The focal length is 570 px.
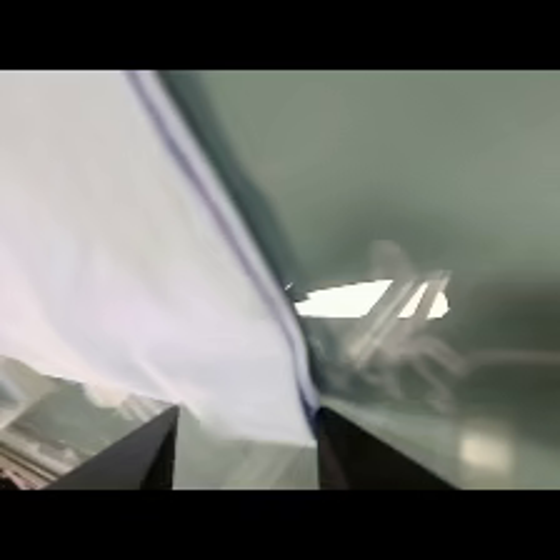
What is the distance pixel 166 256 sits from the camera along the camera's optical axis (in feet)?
0.623

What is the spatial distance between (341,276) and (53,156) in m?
0.108

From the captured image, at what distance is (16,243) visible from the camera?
253 millimetres

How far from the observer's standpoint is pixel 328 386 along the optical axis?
184mm

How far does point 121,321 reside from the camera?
24.2cm

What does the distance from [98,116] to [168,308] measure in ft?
0.240

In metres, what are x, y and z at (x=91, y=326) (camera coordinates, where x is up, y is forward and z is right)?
(-0.007, 0.264, -0.070)

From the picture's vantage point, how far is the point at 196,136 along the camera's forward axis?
0.483 ft

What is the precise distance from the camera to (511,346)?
13.2 centimetres

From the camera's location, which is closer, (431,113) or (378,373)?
(431,113)

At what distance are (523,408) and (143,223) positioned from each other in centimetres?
12.2

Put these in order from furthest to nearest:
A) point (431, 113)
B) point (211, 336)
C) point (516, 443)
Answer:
point (211, 336) → point (516, 443) → point (431, 113)

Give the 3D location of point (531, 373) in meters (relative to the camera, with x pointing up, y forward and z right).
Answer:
(-0.015, 0.133, 0.067)

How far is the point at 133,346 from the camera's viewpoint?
9.89 inches

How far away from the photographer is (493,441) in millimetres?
155

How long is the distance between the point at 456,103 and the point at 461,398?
0.080 meters

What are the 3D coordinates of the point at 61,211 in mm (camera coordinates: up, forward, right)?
(37, 211, -67)

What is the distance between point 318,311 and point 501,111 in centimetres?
7.5

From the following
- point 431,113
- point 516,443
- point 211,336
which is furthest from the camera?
point 211,336

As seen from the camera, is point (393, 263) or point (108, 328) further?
point (108, 328)

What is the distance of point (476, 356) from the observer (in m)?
0.140

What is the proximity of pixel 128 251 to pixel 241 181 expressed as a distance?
0.222ft
